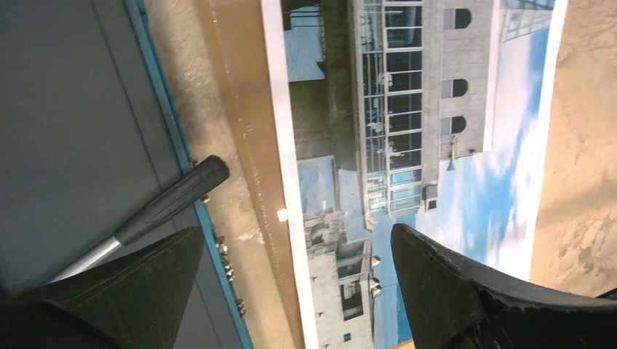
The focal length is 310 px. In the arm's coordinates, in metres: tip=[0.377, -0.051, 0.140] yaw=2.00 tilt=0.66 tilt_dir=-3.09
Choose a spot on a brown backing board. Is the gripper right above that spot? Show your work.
Brown backing board: at (232, 23)
Spot straight below the gripper: (262, 175)
Error right in the image: about -0.020 m
Error up in the image: about 0.116 m
Image right, in the arm's axes = (cos(yaw), sin(yaw)) = (cos(2.00), sin(2.00)) = (-0.416, 0.909)
Image up, in the arm's axes = (-sin(yaw), cos(yaw)) = (-0.909, -0.416)
Move = error right * image right + error up * image up = -0.020 * (-0.416, 0.909) + 0.116 * (-0.909, -0.416) = (-0.097, -0.066) m
Goal = tip + move = (0.377, -0.051) + (-0.097, -0.066) = (0.280, -0.117) m
Length of the move = sqrt((-0.097)^2 + (-0.066)^2) = 0.117 m
Lined up (within 0.02 m)? 0.117 >= 0.02, so no
